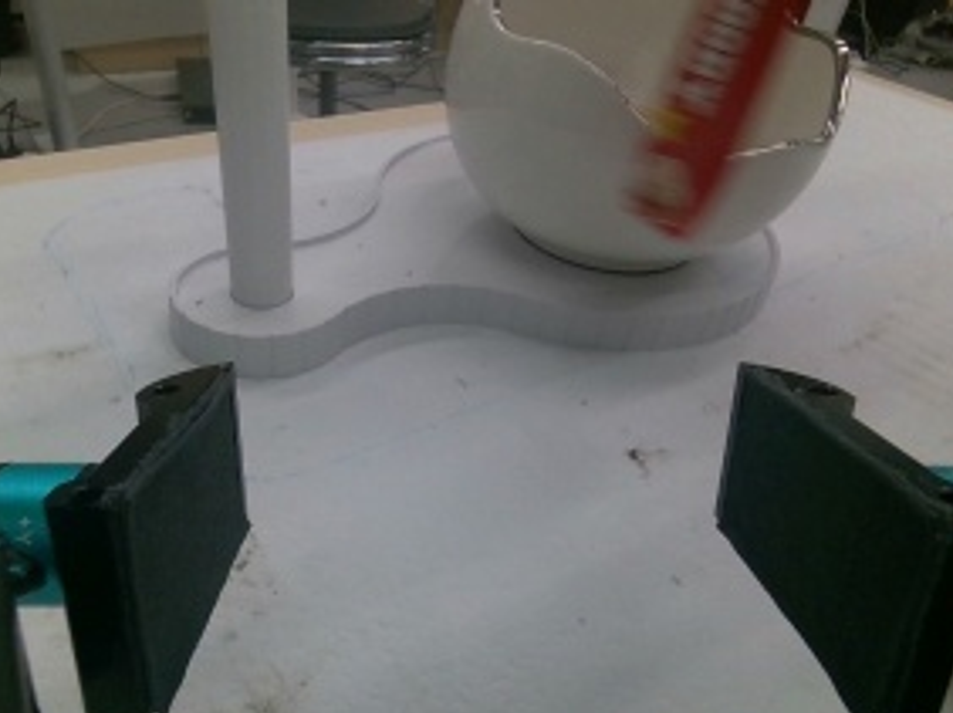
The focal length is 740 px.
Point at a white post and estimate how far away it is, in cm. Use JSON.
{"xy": [261, 224], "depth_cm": 22.1}
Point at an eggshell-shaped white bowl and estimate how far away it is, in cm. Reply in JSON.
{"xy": [555, 59], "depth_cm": 21.1}
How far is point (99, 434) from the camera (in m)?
0.205
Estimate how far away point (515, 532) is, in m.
0.192
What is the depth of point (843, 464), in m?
0.084
